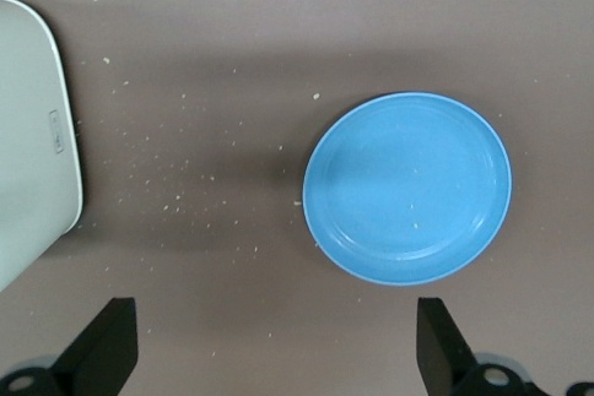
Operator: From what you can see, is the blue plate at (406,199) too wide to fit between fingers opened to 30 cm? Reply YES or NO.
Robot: NO
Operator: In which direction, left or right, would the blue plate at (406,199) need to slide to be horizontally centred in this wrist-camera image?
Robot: Left
